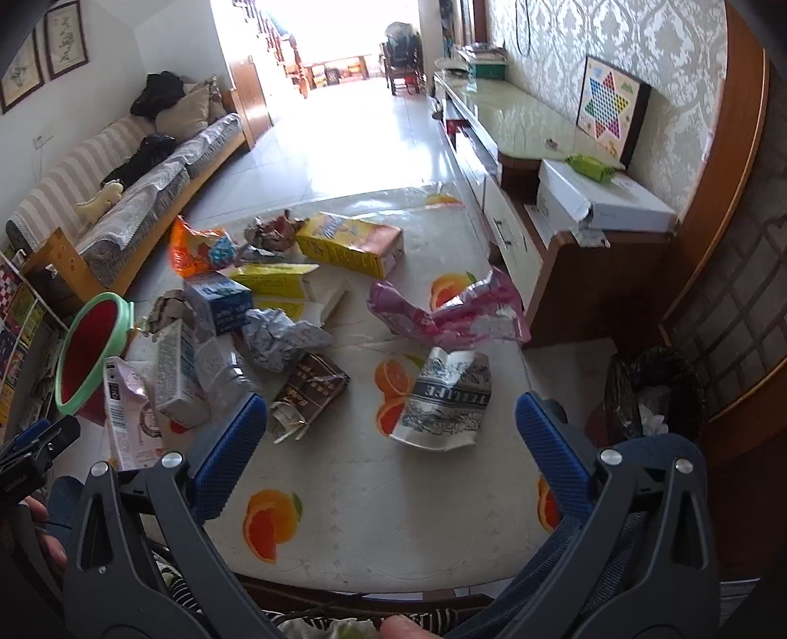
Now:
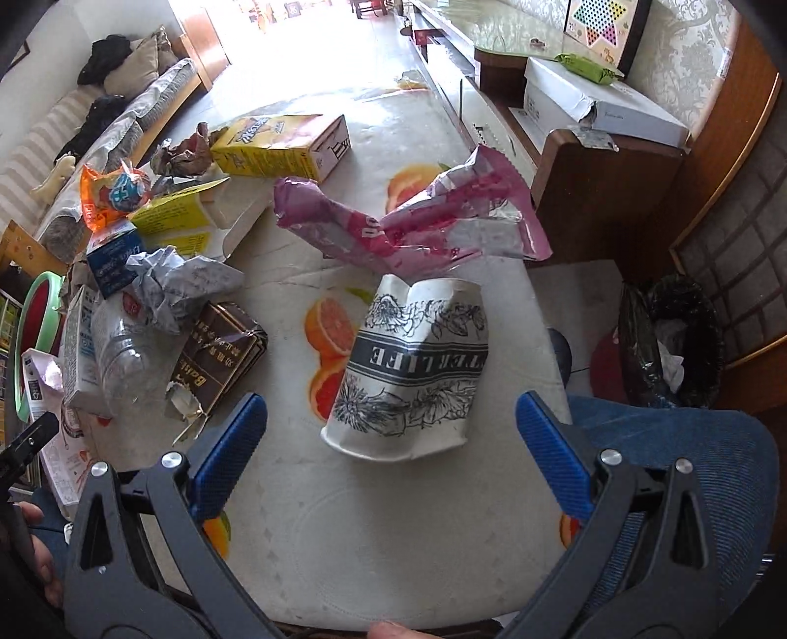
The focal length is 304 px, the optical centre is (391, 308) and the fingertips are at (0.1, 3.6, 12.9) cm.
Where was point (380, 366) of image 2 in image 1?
[431, 395]
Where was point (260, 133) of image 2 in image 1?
[340, 232]
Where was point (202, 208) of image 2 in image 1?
[302, 285]
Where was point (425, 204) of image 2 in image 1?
[458, 306]
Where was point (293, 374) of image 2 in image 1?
[365, 405]
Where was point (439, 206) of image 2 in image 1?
[466, 307]
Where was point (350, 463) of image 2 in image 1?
[401, 460]
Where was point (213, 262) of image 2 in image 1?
[314, 326]
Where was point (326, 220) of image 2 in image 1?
[401, 312]
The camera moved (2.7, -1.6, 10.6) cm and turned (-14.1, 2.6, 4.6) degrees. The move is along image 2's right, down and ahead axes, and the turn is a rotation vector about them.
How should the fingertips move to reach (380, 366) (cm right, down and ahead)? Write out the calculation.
Match in image 1: (431, 395)
Lens distortion: too large to triangulate
Depth ~ 12.0 cm
Right of the camera = (x - centre x) * depth / focal length = (380 - 391) * 12.0 / 304 = -0.4 cm
Down from the camera = (y - centre y) * depth / focal length = (366 - 308) * 12.0 / 304 = 2.3 cm
From the fingertips = (right, down, depth) - fingertips = (-0.4, 2.3, 12.0) - (0.1, 3.6, 12.9) = (-0.5, -1.3, -0.9) cm
Between the fingers? maybe
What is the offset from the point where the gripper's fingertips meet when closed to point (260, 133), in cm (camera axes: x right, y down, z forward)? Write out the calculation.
Match in image 1: (340, 232)
Lens distortion: too large to triangulate
Depth ~ 21.9 cm
Right of the camera ~ -11.6 cm
Down from the camera ~ -15.5 cm
From the fingertips = (right, down, depth) - fingertips = (-11.6, -15.5, 21.9) - (0.1, 3.6, 12.9) = (-11.7, -19.1, 9.0) cm
Between the fingers? no
